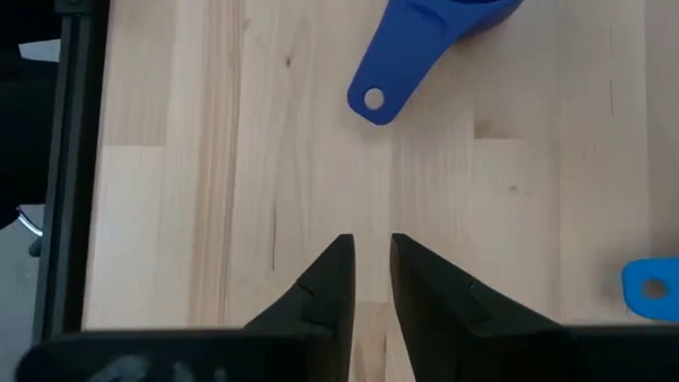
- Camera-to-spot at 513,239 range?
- 7.6 in
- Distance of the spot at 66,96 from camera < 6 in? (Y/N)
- N
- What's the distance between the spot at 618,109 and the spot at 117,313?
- 11.8 in
